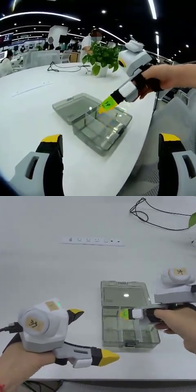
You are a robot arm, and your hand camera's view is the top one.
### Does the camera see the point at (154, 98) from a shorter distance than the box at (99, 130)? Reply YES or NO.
NO

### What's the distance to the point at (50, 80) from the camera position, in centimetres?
Approx. 51.0 centimetres

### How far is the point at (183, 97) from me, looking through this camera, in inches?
Approx. 55.6 inches

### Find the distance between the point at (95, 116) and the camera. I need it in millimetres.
Approx. 292 millimetres

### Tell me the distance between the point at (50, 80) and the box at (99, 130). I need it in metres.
Approx. 0.472 metres

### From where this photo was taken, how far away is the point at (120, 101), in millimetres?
Approx. 174 millimetres

